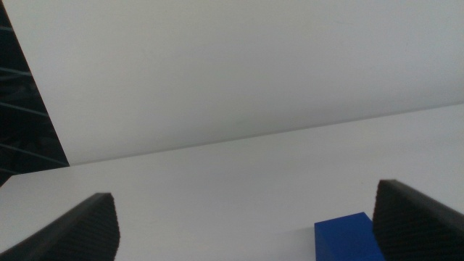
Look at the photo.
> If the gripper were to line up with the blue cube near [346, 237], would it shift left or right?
right
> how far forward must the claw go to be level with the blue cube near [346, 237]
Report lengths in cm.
12.4
